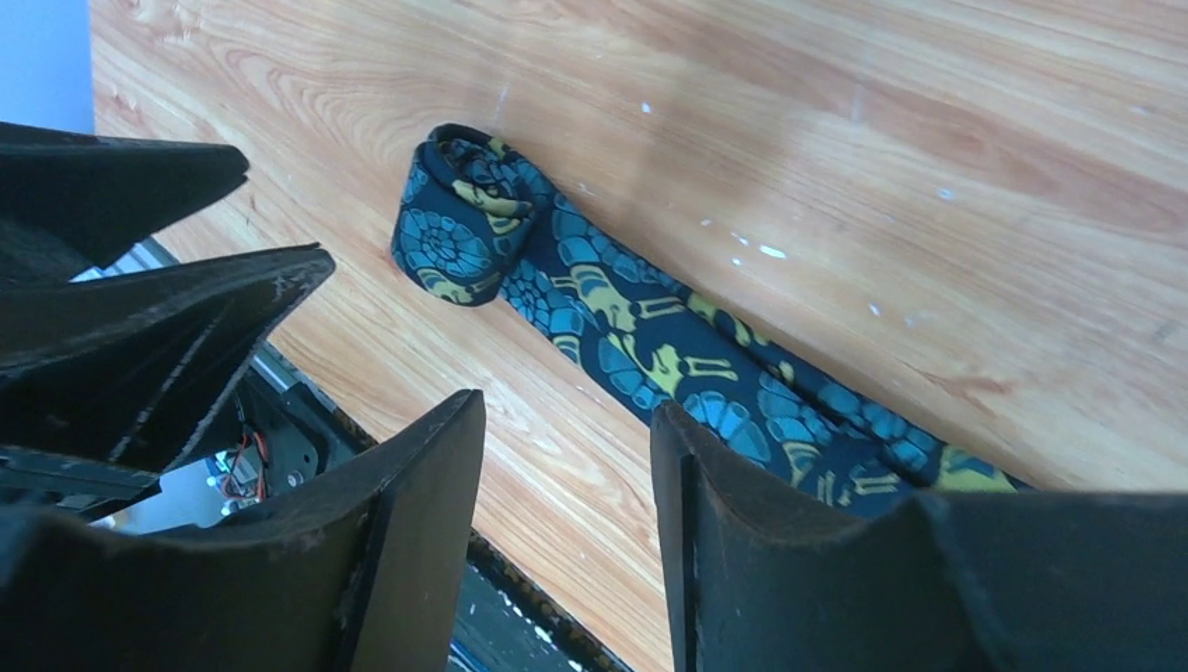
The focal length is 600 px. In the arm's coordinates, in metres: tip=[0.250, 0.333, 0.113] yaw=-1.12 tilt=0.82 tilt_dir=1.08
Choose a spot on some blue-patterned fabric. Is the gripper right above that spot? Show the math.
Blue-patterned fabric: pixel (496, 238)
Spot straight below the gripper: (695, 336)
Gap right in the picture ~ -0.072 m
Gap up in the picture ~ 0.034 m
Picture right, in the arm's axes = (cos(yaw), sin(yaw)) = (cos(-1.12), sin(-1.12)) = (0.436, -0.900)
Picture up, in the arm's axes = (-sin(yaw), cos(yaw)) = (0.900, 0.436)
Move = gap right * picture right + gap up * picture up = -0.072 * (0.436, -0.900) + 0.034 * (0.900, 0.436) = (-0.001, 0.080) m
Target = tip + move = (0.250, 0.333) + (-0.001, 0.080) = (0.249, 0.413) m
Length of the move = sqrt((-0.001)**2 + 0.080**2) = 0.080 m
Lined up (within 0.02 m)? 0.080 >= 0.02, so no
